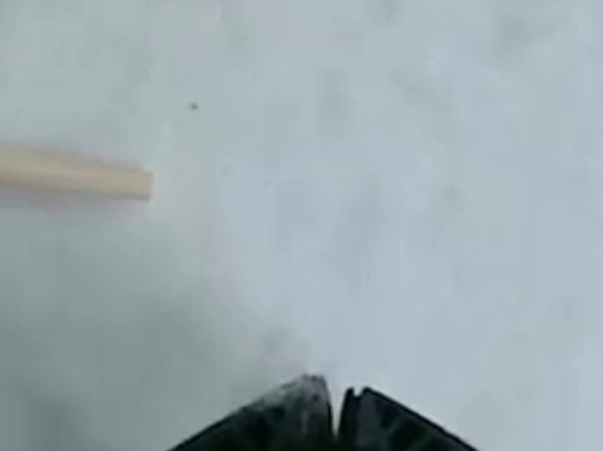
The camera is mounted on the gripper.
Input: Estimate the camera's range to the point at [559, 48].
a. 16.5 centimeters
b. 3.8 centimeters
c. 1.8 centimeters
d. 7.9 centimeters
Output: a
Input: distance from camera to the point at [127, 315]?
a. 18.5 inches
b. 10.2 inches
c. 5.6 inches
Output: c
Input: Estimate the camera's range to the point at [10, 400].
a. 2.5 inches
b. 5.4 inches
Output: b
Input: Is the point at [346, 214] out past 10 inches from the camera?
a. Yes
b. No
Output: b
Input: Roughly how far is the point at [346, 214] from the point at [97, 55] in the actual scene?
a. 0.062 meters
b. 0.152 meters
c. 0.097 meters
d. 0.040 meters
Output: d
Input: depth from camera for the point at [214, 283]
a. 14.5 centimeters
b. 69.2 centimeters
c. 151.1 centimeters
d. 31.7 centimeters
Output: a
